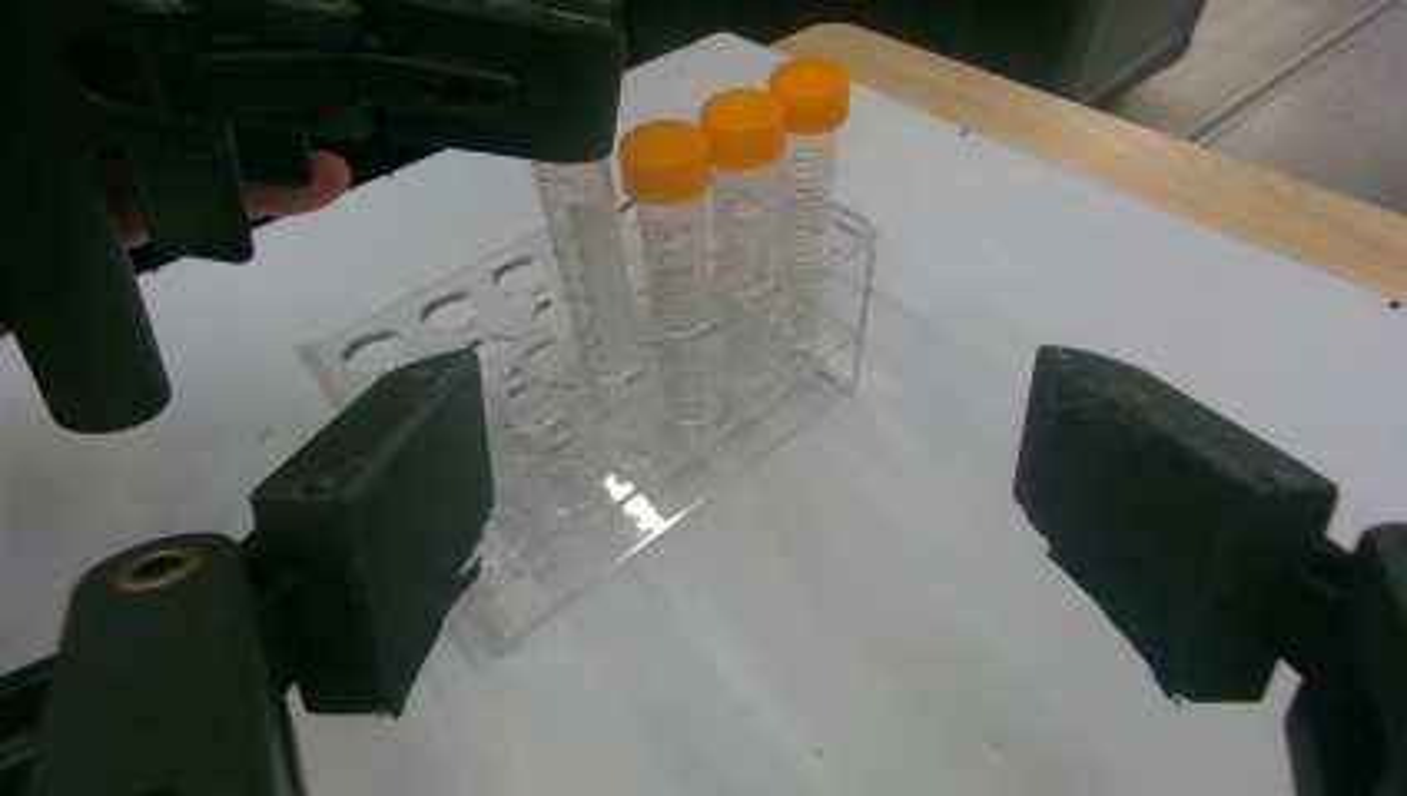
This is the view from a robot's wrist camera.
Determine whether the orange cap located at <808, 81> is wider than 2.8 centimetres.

no

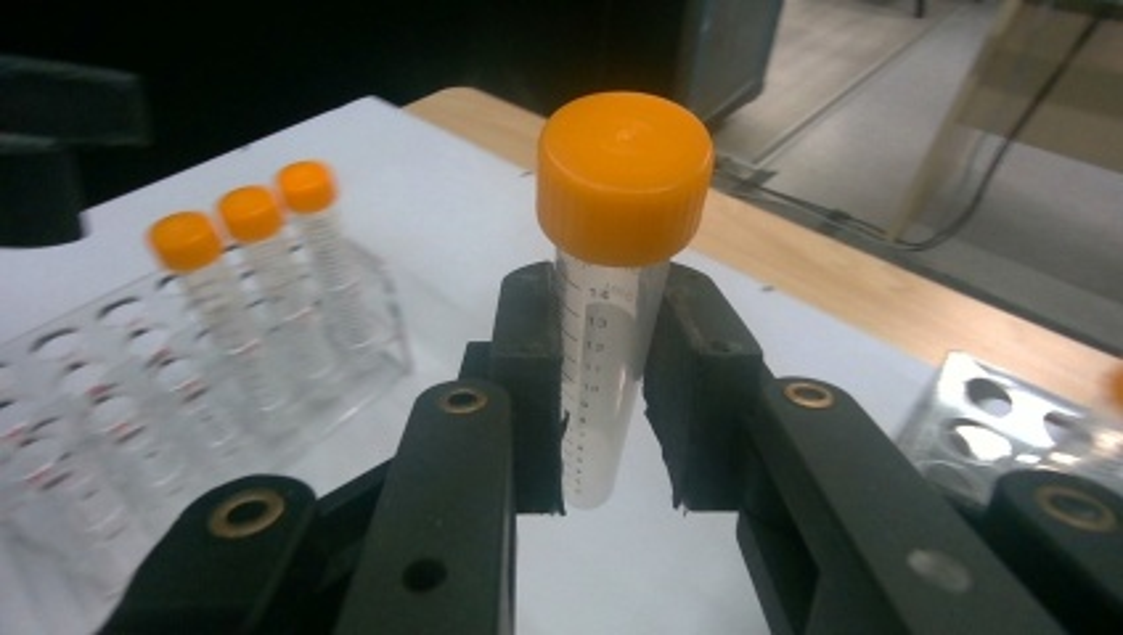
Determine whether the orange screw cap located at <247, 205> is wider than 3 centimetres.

no

